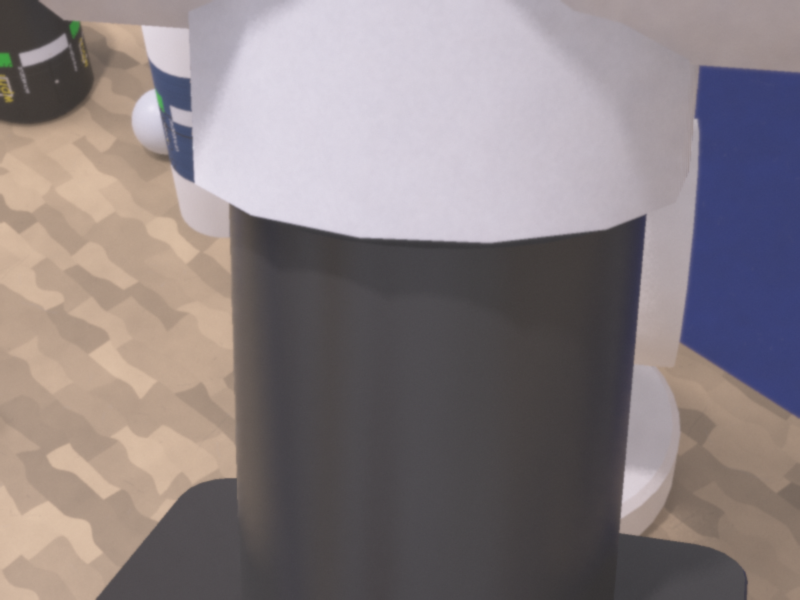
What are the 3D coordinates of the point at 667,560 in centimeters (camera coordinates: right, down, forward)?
(5.0, 4.8, 26.1)

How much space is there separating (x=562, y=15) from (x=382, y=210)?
0.112 feet

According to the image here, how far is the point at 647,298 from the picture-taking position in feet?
1.733

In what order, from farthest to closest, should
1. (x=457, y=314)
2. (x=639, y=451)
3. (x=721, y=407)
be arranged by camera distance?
(x=721, y=407) → (x=639, y=451) → (x=457, y=314)

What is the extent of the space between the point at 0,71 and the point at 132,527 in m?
0.320

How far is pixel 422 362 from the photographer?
198mm

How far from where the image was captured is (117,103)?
2.917 ft

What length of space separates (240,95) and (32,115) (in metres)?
0.714

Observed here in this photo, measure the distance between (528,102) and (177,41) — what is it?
0.548 meters

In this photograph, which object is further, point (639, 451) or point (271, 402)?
point (639, 451)

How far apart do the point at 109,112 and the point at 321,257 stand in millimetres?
716

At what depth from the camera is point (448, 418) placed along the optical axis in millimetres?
201

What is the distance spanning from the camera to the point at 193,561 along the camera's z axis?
25.8 centimetres

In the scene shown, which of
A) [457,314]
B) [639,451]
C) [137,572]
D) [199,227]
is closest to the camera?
[457,314]

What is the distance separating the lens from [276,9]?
0.182m

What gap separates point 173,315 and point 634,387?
254 millimetres

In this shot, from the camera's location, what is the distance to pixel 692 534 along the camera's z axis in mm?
657

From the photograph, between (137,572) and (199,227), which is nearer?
(137,572)

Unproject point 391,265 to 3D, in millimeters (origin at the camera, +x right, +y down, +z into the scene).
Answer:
(-1, -5, 194)

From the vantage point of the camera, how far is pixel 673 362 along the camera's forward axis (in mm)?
553

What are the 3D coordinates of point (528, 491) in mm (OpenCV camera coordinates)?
(19, 28, 209)

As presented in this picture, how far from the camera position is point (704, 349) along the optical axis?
1.858 meters
